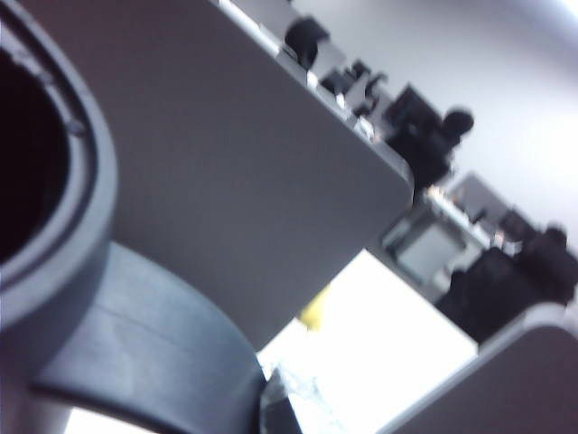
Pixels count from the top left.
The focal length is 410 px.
Input: What is the true 3D distance from the surface at [327, 227] to the surface at [190, 174] in cm?
Output: 16.0 centimeters
Input: How far into the scene is the surface at [162, 217], counting from the camera in cm?
Output: 47.0 centimeters
Input: I'd like to know which is nearer the camera: the surface at [190, 174] or the surface at [470, 144].
Output: the surface at [190, 174]
Input: For this photo, is the surface at [399, 250] or the surface at [470, 364] closer to the camera?
Output: the surface at [470, 364]
Input: Along the viewing direction, how far away is the surface at [528, 17] in cm?
Output: 334.7 centimeters
Input: Compute the depth of the surface at [327, 227] in camera coordinates. Answer in cm.
Output: 44.8 centimeters
